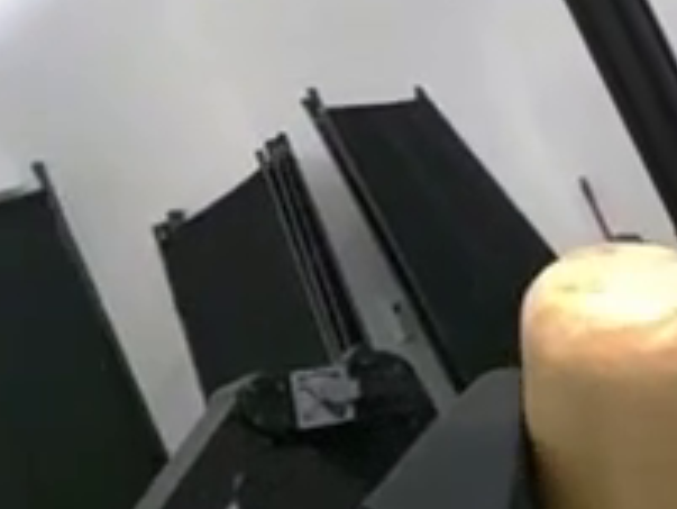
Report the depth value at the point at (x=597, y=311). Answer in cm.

8.1

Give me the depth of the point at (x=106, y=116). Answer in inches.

120.6

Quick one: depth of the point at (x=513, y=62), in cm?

356.2

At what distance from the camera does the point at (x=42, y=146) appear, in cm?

314.1

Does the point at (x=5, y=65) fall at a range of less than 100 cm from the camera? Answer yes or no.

No.

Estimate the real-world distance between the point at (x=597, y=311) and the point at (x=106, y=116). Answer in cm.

307.0

